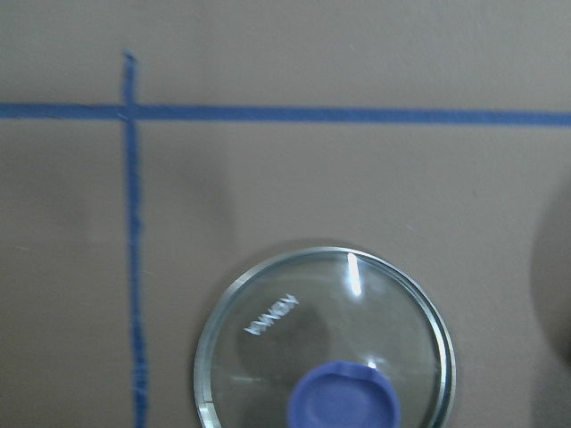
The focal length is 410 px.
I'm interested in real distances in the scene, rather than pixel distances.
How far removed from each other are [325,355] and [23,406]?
0.667 feet

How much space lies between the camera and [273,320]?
0.280 meters

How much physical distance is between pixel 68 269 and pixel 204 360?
0.353 feet

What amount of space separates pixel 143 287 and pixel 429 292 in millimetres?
194

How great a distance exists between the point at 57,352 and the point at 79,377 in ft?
0.072

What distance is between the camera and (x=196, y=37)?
0.877 ft

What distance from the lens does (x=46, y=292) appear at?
270mm

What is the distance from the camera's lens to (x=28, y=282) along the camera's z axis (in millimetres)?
269

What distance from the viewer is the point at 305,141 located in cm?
27.6

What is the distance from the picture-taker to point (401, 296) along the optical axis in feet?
0.939

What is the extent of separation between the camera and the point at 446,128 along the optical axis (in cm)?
28.2

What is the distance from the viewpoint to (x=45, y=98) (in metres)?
0.264

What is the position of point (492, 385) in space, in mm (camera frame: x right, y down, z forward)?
(147, 120, 294)

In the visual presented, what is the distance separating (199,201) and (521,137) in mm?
224

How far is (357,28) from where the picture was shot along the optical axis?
274mm

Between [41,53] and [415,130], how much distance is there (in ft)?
0.811

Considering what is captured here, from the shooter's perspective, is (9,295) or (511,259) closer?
(9,295)

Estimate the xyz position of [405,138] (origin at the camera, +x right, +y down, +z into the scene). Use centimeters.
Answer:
(8.1, -5.3, 28.0)

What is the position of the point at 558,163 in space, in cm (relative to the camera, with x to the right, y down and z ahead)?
(19.0, -3.7, 28.9)
